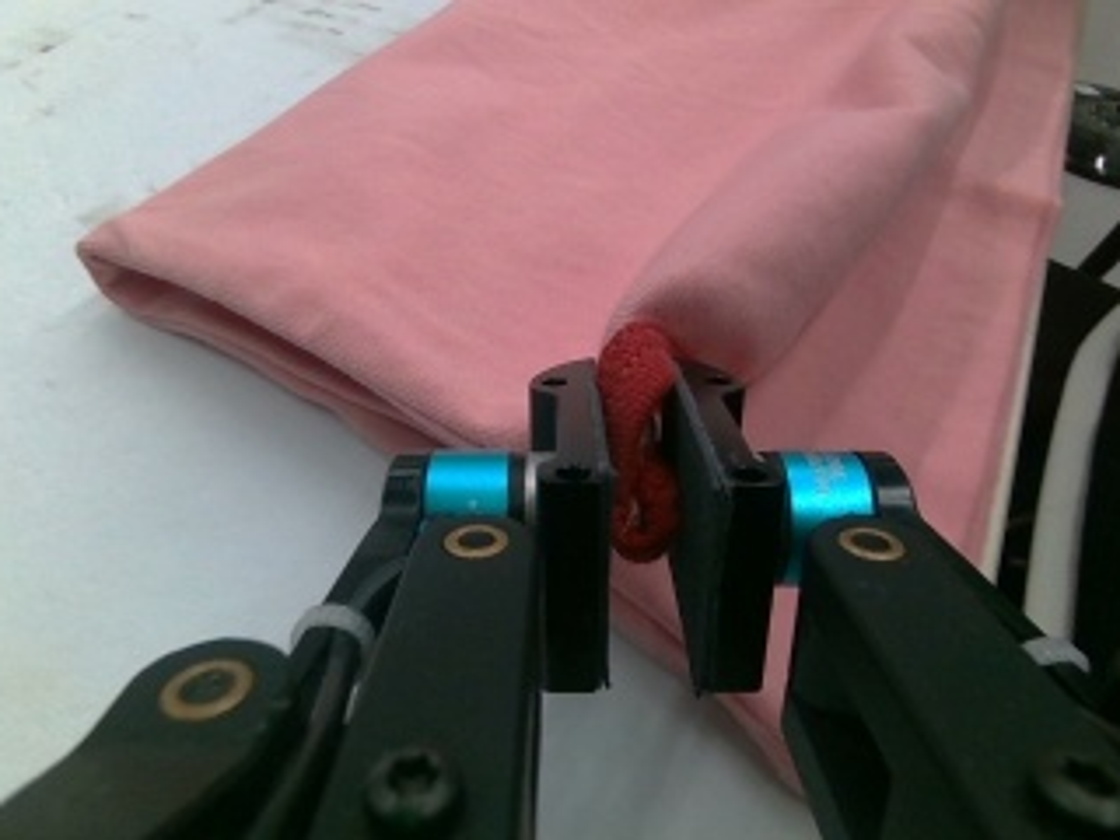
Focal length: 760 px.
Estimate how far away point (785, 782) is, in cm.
11.5
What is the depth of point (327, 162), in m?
0.20
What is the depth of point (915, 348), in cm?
17.2
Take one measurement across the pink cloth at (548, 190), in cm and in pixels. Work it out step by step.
Real size ≈ 20.9 cm
Endpoints: (252, 136), (1036, 281)
Size in pixels = sqrt((1036 - 252)^2 + (281 - 136)^2) = 797 px
